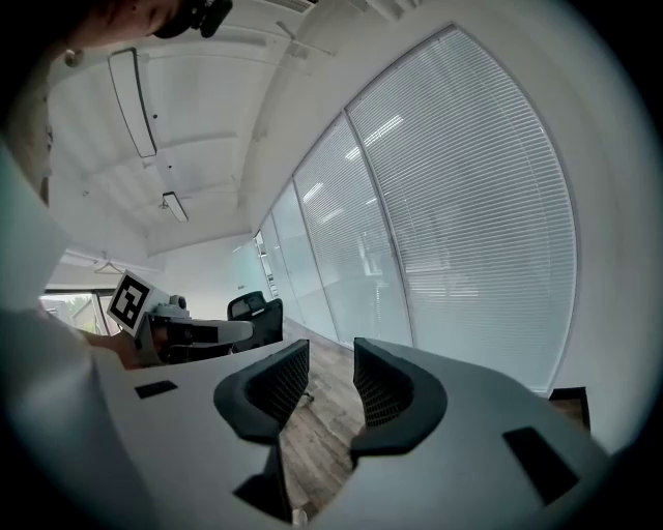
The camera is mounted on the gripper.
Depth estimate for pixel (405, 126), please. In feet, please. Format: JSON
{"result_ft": 2.6}
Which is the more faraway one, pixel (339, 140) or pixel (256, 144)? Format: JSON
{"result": "pixel (256, 144)"}
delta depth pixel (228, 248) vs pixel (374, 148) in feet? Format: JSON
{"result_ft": 9.5}
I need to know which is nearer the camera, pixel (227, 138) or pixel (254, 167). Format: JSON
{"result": "pixel (227, 138)"}
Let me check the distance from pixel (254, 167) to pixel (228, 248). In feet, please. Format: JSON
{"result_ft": 7.6}
